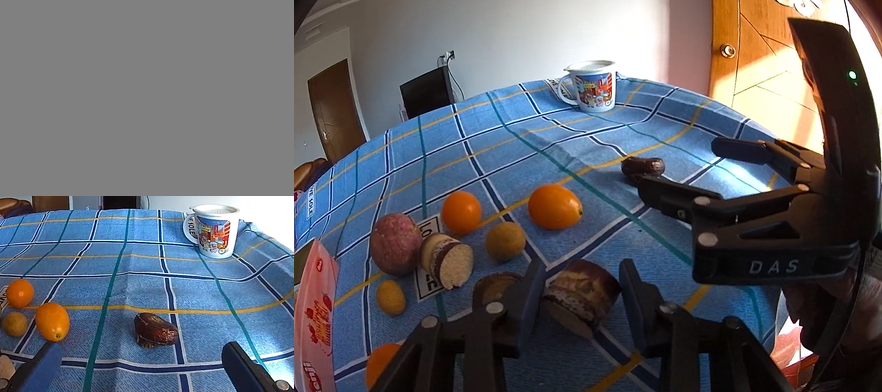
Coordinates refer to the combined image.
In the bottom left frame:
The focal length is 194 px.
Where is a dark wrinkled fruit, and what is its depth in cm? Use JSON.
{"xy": [155, 330], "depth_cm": 15.7}
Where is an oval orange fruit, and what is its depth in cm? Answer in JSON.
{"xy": [52, 321], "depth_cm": 16.0}
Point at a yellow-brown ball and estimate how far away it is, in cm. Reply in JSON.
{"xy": [15, 323], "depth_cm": 16.1}
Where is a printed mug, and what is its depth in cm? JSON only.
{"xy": [215, 232], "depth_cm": 33.5}
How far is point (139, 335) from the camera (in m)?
0.161
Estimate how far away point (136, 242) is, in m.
0.415
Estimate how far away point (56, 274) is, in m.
0.286
